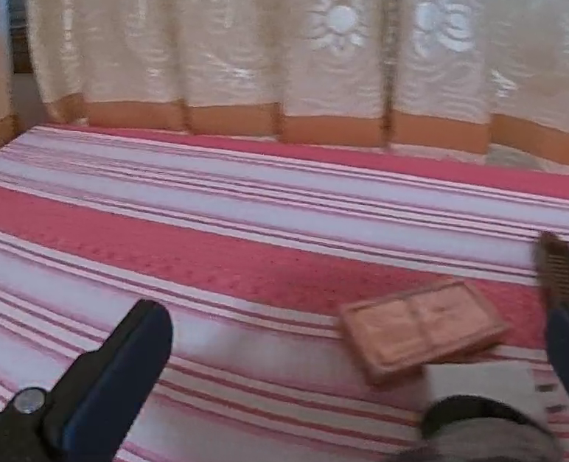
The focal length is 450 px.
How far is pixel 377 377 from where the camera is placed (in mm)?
180

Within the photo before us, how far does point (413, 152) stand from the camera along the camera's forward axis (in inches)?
15.05

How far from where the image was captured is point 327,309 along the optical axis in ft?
0.780

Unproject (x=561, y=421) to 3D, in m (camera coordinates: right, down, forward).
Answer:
(0.121, 0.092, 0.164)

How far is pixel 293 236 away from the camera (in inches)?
11.51

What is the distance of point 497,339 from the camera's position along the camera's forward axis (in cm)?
19.9

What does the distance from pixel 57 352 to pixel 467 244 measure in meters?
0.255

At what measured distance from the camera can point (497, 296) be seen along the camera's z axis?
0.238 m

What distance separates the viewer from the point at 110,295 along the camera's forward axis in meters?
0.245

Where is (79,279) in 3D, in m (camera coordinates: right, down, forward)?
(-0.126, 0.032, 0.255)

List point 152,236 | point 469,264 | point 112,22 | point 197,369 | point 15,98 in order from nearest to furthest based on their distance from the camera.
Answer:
point 197,369 → point 469,264 → point 152,236 → point 112,22 → point 15,98

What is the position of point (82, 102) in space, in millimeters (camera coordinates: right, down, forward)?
(-225, -132, 444)

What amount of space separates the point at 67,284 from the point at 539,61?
40.0 centimetres

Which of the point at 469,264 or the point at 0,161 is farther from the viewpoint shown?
the point at 0,161

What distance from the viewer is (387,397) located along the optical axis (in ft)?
0.620

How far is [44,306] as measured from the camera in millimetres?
235

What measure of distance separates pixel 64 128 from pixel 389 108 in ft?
1.135

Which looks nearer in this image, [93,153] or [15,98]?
[93,153]

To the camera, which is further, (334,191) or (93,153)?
(93,153)

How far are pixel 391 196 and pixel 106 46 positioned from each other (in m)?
0.306

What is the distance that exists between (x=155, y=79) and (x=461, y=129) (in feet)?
0.942

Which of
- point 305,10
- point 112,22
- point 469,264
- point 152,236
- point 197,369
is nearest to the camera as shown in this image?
point 197,369

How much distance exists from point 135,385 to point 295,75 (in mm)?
325
